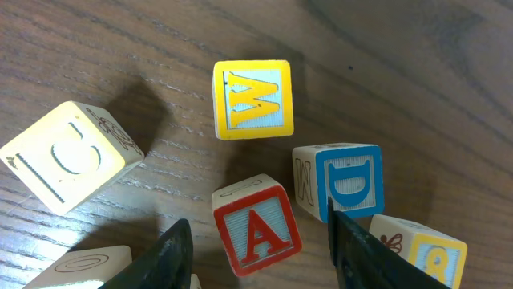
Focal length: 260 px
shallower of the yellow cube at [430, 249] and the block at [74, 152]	The block
